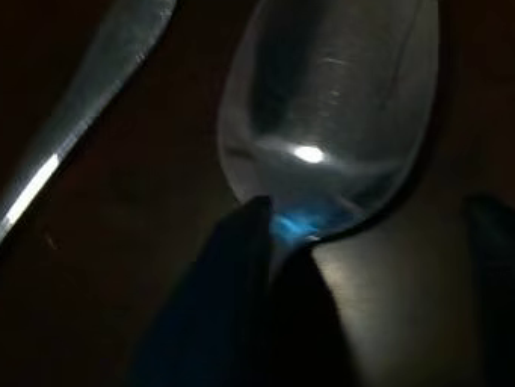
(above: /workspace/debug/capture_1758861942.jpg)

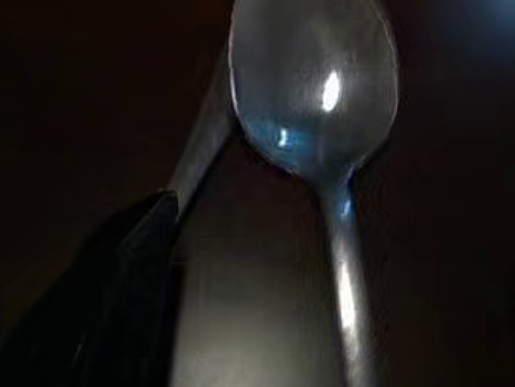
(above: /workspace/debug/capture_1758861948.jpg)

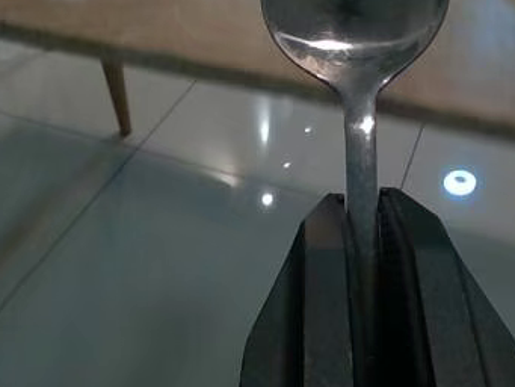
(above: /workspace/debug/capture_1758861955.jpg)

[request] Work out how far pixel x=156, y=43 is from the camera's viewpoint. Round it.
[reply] The camera is 0.31 m from pixel x=156, y=43.
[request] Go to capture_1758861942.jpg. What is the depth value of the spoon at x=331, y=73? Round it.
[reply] It's about 0.11 m away.
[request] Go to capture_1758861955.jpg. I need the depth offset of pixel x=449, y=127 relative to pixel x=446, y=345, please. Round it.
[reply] By about 0.19 m.
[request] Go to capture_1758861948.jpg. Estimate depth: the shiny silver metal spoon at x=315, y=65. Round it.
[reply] Estimated at 0.13 m.
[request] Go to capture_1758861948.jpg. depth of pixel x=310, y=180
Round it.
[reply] About 0.14 m.
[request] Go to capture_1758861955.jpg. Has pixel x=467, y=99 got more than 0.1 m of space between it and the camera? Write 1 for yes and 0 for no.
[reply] 1
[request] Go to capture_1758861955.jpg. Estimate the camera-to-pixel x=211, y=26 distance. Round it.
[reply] About 0.31 m from the camera.
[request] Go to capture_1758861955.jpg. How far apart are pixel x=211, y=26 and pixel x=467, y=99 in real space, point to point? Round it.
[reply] About 0.14 m apart.
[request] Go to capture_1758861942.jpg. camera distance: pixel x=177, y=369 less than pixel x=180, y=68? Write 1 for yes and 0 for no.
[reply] 1
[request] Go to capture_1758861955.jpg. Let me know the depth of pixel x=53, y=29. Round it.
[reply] Depth: 0.32 m.
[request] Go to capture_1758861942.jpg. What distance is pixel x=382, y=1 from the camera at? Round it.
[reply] Pixel x=382, y=1 sits about 0.12 m away.
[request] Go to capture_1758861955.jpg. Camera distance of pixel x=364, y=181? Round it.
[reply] Depth: 0.10 m.
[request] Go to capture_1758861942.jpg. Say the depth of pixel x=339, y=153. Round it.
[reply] 0.10 m.
